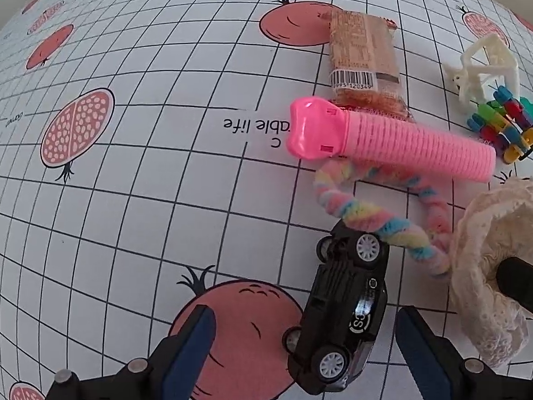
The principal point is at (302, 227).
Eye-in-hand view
Where in 3D space is the black toy car, relative to the camera? Use the camera axes x right, y down, z forward and give the answer in cm. [1.4, 2.6, 9.5]
Can you work out the 3D position of the wrapped cracker pack relative to the camera? Please use x right, y down, z forward and give the numbers in cm. [3.1, -9.7, 12.5]
Camera-frame coordinates of the pink hair roller (x right, y down, z forward), in cm? [3.9, -4.3, 11.4]
